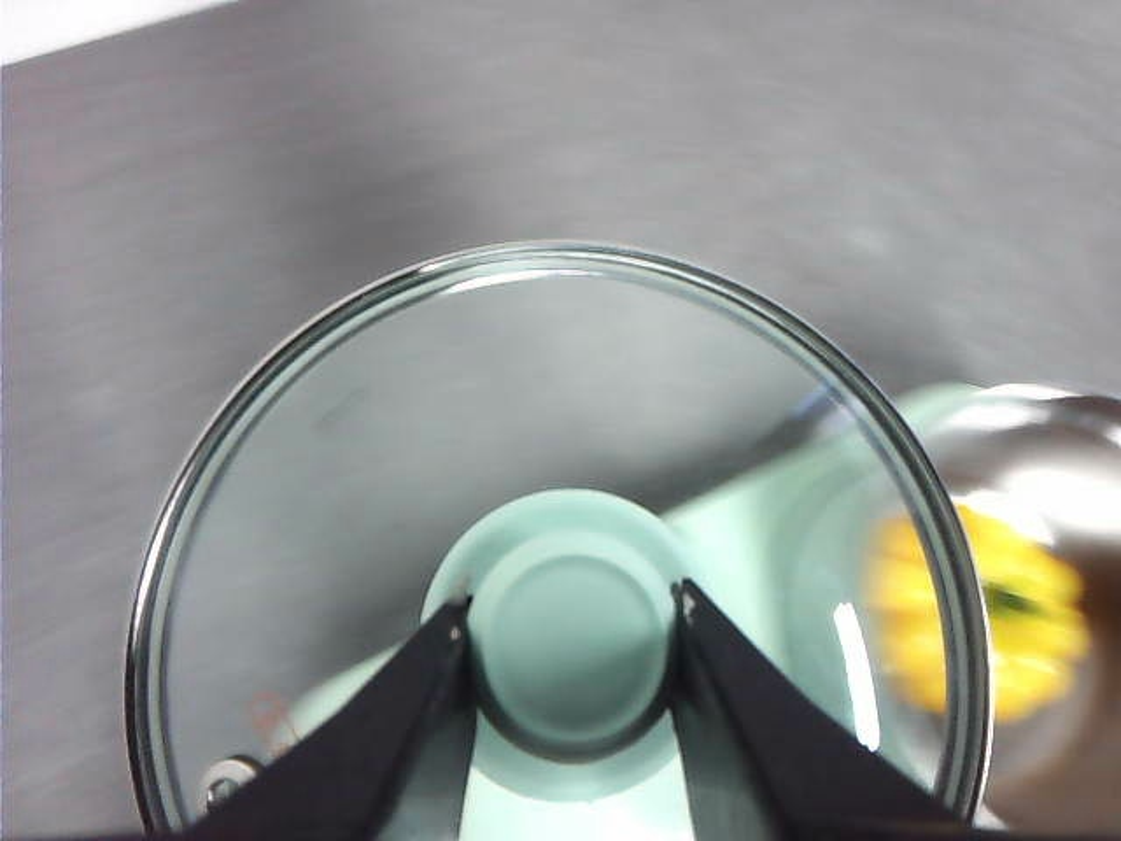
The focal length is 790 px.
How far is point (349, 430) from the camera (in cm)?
37.7
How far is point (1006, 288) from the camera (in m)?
0.46
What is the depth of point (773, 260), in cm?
44.5
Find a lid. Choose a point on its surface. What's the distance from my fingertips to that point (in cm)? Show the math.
Where the fingertips would meet: at (580, 612), depth ≈ 12.3 cm
Lid: at (703, 437), depth ≈ 39.9 cm
Ahead = object depth - fingertip depth = 39.9 - 12.3 = 27.6 cm
Right of the fingertips ≈ 6.4 cm
Down from the fingertips ≈ -2.2 cm
Straight-line distance = sqrt(ahead^2 + right^2 + down^2) = sqrt(27.6^2 + 6.4^2 + (-2.2)^2) = 28.4 cm
